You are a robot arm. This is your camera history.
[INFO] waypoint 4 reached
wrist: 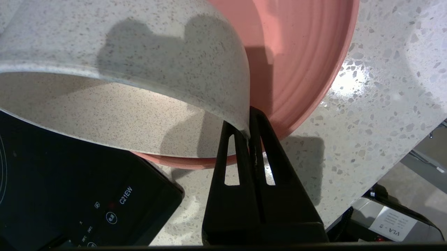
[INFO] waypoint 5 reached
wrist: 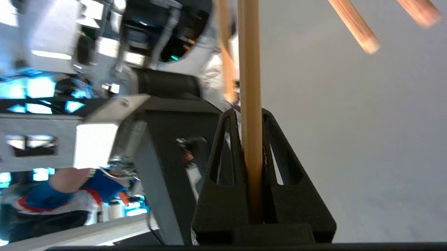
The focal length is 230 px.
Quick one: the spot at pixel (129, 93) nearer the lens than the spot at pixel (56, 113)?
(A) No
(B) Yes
A
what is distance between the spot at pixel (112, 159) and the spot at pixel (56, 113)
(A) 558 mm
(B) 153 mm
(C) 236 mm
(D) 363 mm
B
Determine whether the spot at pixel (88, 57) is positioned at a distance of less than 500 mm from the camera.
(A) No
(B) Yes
B
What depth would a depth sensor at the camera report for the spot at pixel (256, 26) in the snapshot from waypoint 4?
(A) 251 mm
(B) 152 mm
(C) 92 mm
B
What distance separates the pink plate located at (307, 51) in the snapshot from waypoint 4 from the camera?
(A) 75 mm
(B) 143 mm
B
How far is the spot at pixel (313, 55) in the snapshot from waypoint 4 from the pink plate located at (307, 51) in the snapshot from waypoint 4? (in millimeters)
5 mm
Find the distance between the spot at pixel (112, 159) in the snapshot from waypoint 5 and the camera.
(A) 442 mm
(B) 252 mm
A
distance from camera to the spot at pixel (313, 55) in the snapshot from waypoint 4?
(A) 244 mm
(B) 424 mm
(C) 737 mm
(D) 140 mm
D
